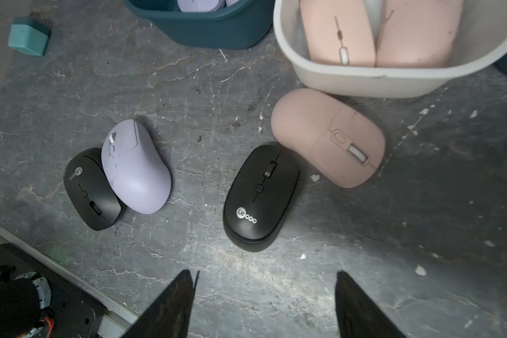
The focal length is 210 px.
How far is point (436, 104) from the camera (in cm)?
18.9
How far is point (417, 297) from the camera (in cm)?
17.5
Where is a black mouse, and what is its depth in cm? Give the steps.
Position in the image: (262, 189)
Endpoints: (231, 187), (287, 207)
Apparent size = √((287 − 231)² + (207 − 187)²) = 59 px
Actual size ≈ 5.6 cm
Depth = focal length × actual size / apparent size = 210 × 5.6 / 59 = 19.9 cm
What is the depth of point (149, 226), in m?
0.25
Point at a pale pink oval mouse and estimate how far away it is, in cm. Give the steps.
Position in the image: (317, 127)
Endpoints: (280, 98), (376, 169)
Apparent size = √((376 − 280)² + (169 − 98)²) = 119 px
Actual size ≈ 10.4 cm
Depth = focal length × actual size / apparent size = 210 × 10.4 / 119 = 18.4 cm
